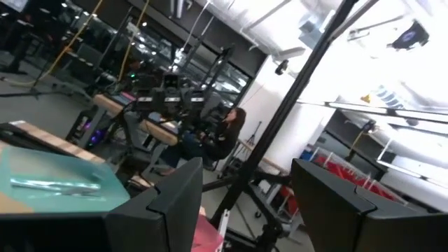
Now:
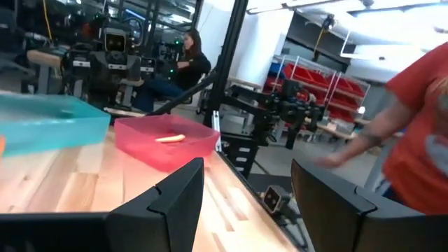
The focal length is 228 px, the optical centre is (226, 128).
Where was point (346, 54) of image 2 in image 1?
[384, 162]
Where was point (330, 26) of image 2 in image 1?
[370, 130]
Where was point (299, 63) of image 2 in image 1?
[332, 158]
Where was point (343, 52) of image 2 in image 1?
[381, 158]
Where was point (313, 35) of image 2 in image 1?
[352, 134]
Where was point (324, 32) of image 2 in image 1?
[363, 134]
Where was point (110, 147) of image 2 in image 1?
hidden
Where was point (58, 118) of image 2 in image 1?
[87, 180]
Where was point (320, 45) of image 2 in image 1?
[357, 146]
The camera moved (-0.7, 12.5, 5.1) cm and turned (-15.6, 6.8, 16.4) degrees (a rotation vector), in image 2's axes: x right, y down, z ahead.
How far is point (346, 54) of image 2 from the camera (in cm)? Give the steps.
In image 1: (384, 162)
Lens distortion: small
With the camera's turn undone = (384, 162) rotated by (15.6, -6.8, -16.4) degrees = (344, 60)
Shift in y = 60 - 54 = 6 px, too small to triangulate
Depth by eye ~ 514.1 cm
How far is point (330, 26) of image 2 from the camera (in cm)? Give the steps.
In image 1: (370, 130)
Lens distortion: small
With the camera's turn undone = (370, 130) rotated by (15.6, -6.8, -16.4) degrees = (328, 32)
Shift in y = 32 - 26 = 6 px, too small to triangulate
Depth by eye ~ 499.6 cm
